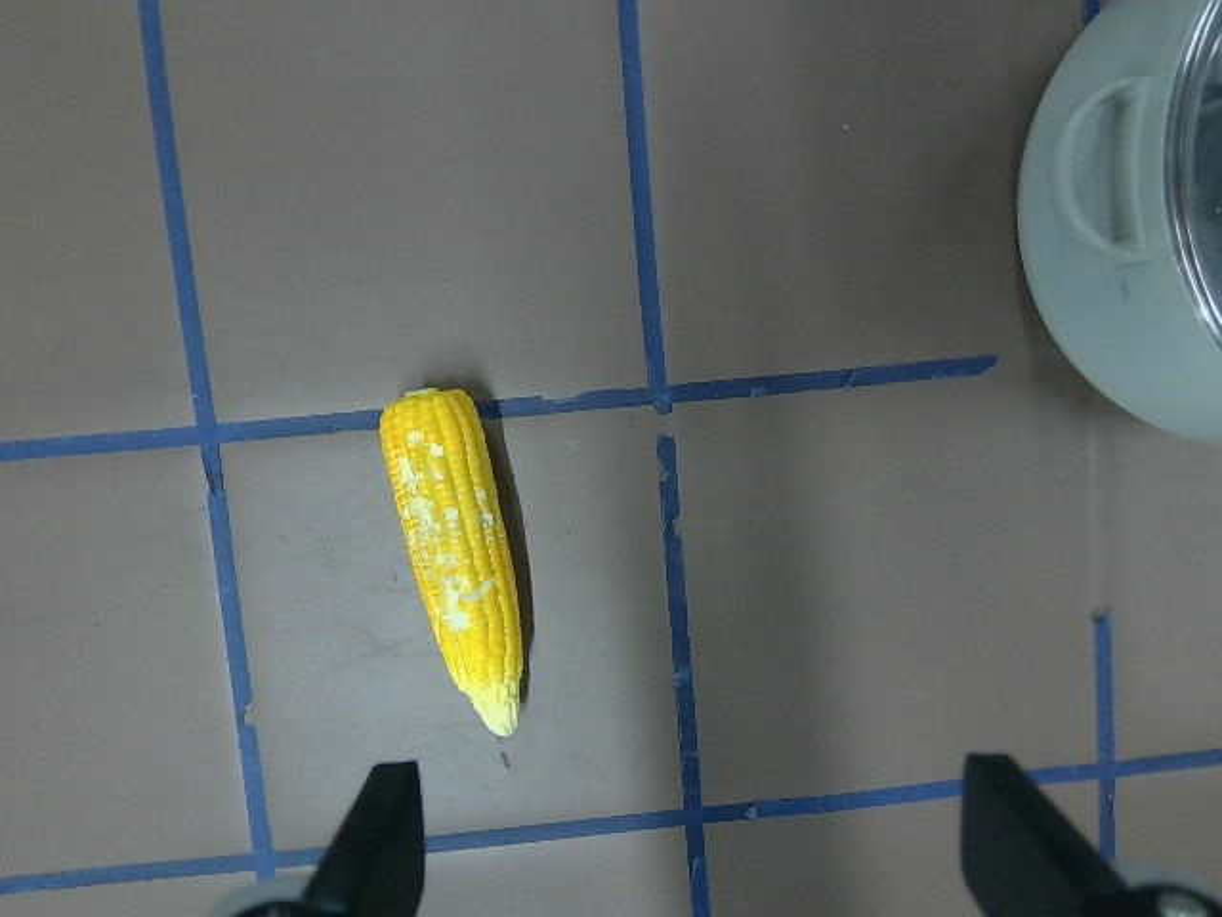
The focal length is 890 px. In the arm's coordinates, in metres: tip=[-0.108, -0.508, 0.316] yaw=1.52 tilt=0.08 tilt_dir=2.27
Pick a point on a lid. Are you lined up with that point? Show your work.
Lid: pixel (1194, 132)
Spot straight below the gripper: (609, 534)
Gap right in the picture: about 0.225 m
Gap up in the picture: about 0.170 m
Picture right, in the arm's axes = (cos(yaw), sin(yaw)) = (cos(1.52), sin(1.52)) = (0.051, 0.999)
Picture up, in the arm's axes = (-sin(yaw), cos(yaw)) = (-0.999, 0.051)
Move = gap right * picture right + gap up * picture up = 0.225 * (0.051, 0.999) + 0.170 * (-0.999, 0.051) = (-0.158, 0.233) m
New position = tip + move = (-0.108, -0.508) + (-0.158, 0.233) = (-0.266, -0.275) m
Distance to move = sqrt((-0.158)^2 + 0.233^2) = 0.282 m
Lined up (within 0.02 m)? 0.282 >= 0.02, so no
